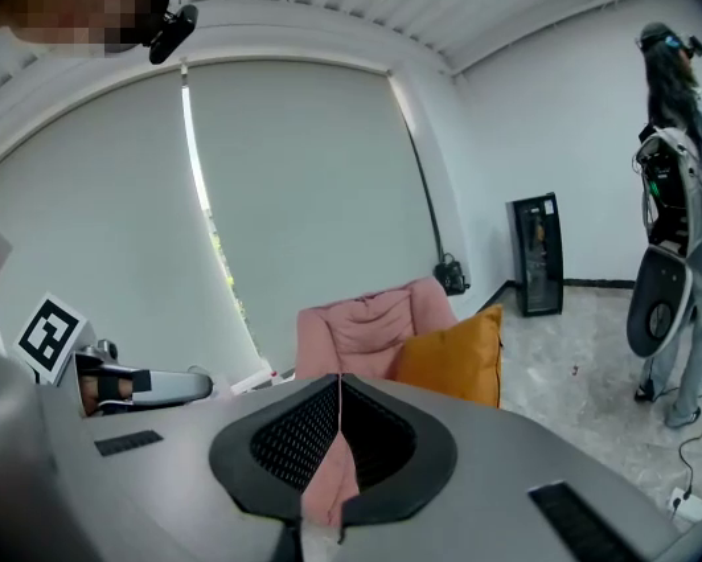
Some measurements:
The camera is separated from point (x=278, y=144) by 98 cm.
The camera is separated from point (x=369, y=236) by 136 cm.
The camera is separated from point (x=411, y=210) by 157 cm.
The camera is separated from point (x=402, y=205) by 151 cm.
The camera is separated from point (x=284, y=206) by 104 cm.
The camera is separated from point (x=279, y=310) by 107 cm.
